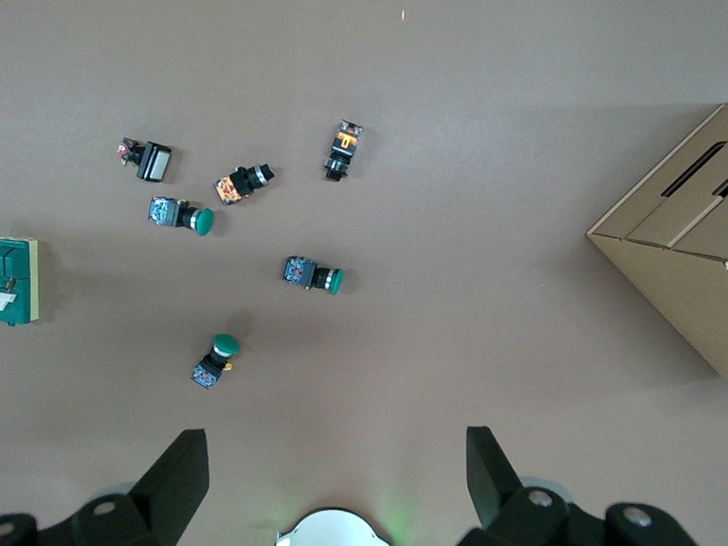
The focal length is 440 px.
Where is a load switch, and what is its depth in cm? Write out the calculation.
Pixel: (17, 282)
Opposite edges: (19, 239), (19, 323)
Apparent size = 323 - 239 = 84 px
Physical size ≈ 12.0 cm
Distance from the camera = focal length * physical size / apparent size = 440 * 12.0 / 84 = 62.9 cm
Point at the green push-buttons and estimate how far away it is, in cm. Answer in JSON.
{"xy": [313, 275], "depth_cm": 60.8}
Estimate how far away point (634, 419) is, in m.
0.67
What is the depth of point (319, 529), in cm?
68.4
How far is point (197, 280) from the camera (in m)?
0.64
